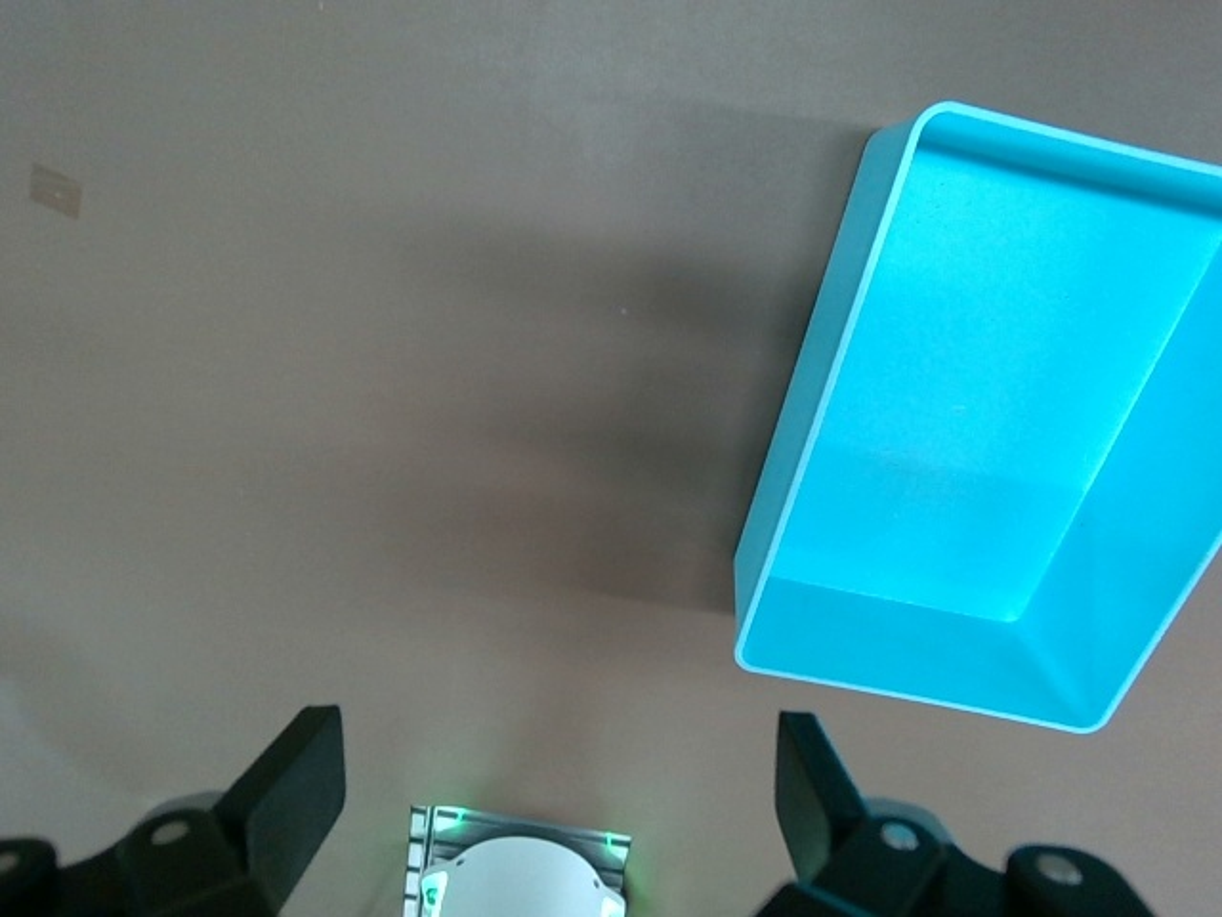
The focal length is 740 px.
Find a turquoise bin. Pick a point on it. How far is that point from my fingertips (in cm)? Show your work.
Where the fingertips would meet: at (567, 730), depth ≈ 16.4 cm
Turquoise bin: at (812, 440), depth ≈ 39.2 cm
Forward = object depth - fingertip depth = 39.2 - 16.4 = 22.8 cm
Right of the fingertips ≈ 11.5 cm
Down from the fingertips ≈ -7.1 cm
Straight-line distance = sqrt(forward^2 + right^2 + down^2) = sqrt(22.8^2 + 11.5^2 + (-7.1)^2) = 26.5 cm
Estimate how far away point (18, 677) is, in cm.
60.3
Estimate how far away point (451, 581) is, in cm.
54.9
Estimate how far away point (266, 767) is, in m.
0.124
